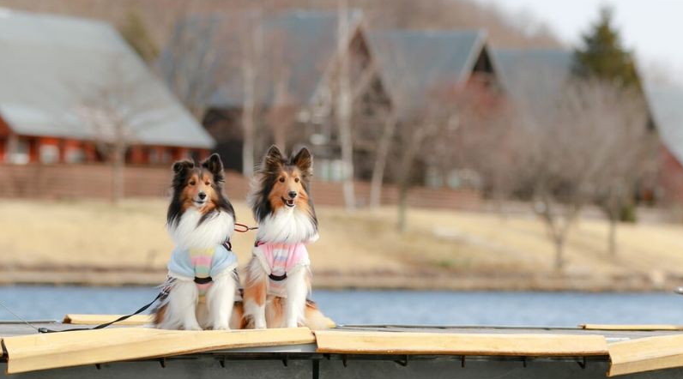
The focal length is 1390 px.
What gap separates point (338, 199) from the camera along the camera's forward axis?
2484 inches

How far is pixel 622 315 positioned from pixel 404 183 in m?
18.8

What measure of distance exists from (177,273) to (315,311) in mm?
1479

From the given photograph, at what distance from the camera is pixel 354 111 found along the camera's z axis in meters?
64.4

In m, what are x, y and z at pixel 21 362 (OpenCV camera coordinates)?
(-2.68, 1.44, 11.57)

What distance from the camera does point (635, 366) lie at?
13109 millimetres

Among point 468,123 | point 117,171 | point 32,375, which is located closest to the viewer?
point 32,375

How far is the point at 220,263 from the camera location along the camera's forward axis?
1253 centimetres

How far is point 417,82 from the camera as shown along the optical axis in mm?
68852

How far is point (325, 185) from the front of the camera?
206ft

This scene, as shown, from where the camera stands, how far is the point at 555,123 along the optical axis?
217 ft

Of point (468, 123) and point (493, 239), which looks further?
point (468, 123)

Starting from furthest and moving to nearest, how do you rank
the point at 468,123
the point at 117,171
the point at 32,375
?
1. the point at 468,123
2. the point at 117,171
3. the point at 32,375

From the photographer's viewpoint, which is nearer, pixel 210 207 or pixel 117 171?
pixel 210 207

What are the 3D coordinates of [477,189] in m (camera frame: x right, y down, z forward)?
(7.17, -0.02, 73.05)

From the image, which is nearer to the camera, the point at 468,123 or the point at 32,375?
the point at 32,375

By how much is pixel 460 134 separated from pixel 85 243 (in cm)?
2451

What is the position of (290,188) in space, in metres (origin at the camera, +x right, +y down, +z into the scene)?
(-0.46, -0.01, 12.56)

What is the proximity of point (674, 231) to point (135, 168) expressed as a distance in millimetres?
28207

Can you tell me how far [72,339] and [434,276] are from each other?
36.9 metres

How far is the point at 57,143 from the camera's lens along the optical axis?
59298 mm

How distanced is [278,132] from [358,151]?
812 cm

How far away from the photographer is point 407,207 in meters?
65.5
